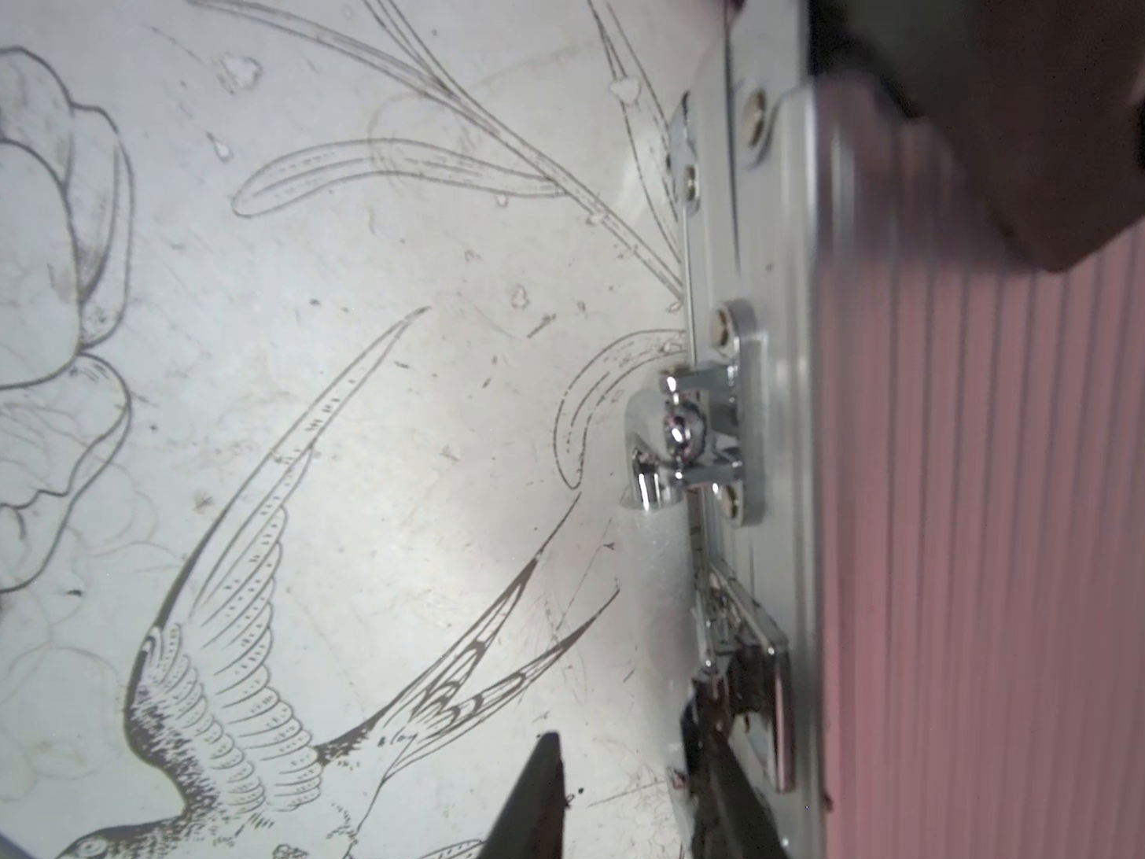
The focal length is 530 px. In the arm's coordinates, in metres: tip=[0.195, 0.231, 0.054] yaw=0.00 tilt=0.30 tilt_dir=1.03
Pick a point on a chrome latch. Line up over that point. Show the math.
Chrome latch: at (764, 694)
Spot straight below the gripper: (602, 626)
Gap right in the picture ≈ 0.026 m
Gap up in the picture ≈ 0.010 m, ignoring height (the point only appears below the landing spot because of the viewpoint)
Picture right, in the arm's axes = (cos(yaw), sin(yaw)) = (cos(0.00), sin(0.00)) = (1.000, 0.000)
Picture up, in the arm's axes = (-sin(yaw), cos(yaw)) = (0.000, 1.000)
Move = gap right · picture right + gap up · picture up = 0.026 · (1.000, 0.000) + 0.010 · (0.000, 1.000) = (0.026, 0.010) m
Target = tip + move = (0.195, 0.231) + (0.026, 0.010) = (0.221, 0.241) m
Distance to move = √(0.026² + 0.010²) = 0.028 m
Lined up to begin with (within 0.02 m)? 0.028 ≥ 0.02, so no
